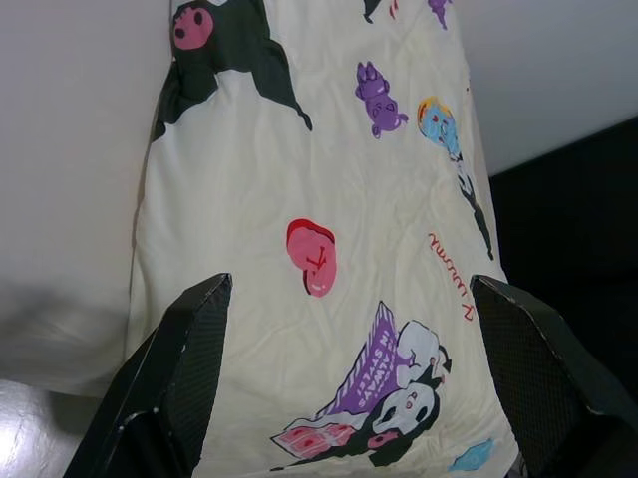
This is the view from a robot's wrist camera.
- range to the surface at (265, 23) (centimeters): 39
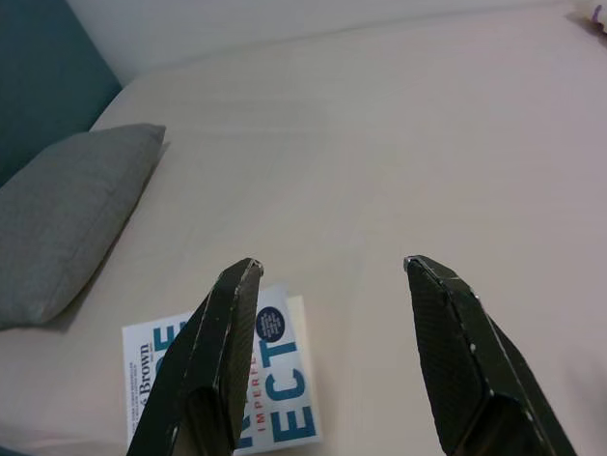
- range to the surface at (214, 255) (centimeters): 52
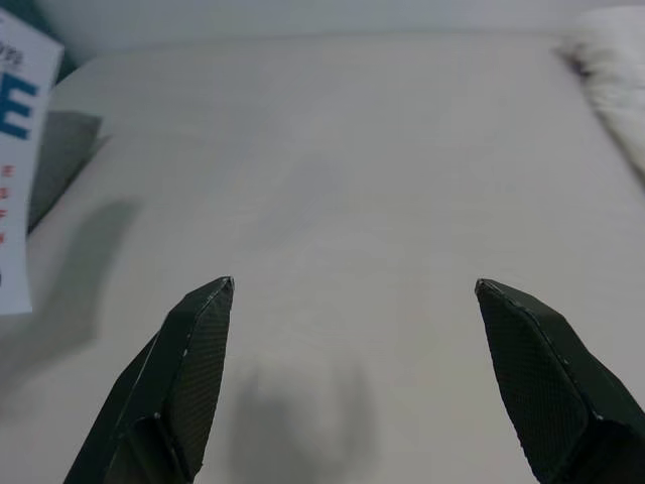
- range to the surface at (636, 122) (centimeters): 47
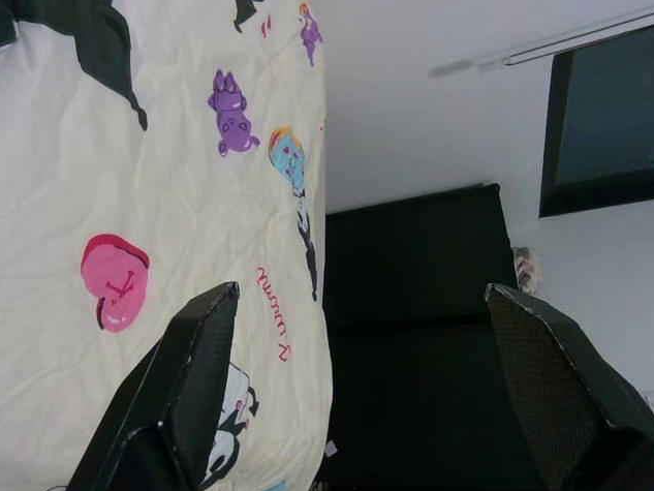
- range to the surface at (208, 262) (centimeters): 44
